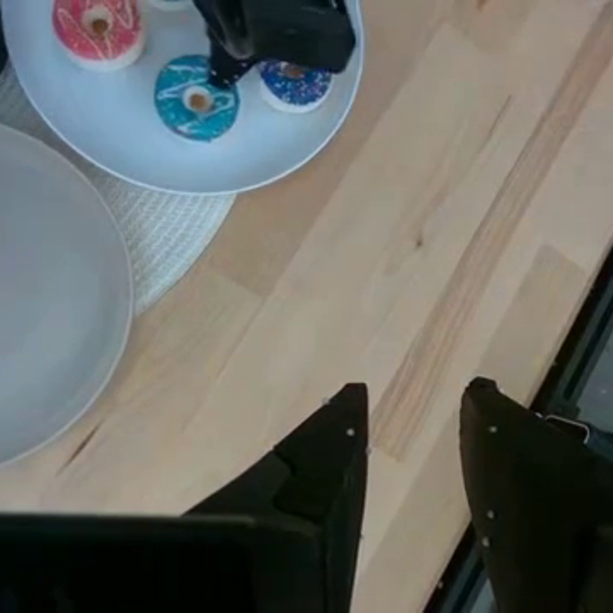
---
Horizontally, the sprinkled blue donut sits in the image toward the left.
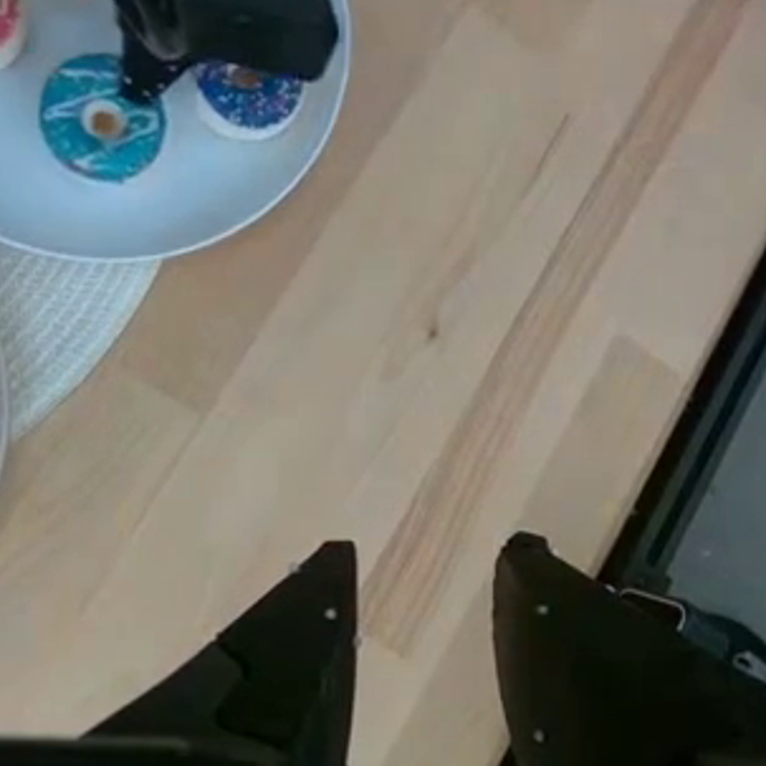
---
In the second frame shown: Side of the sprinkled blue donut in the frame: left.
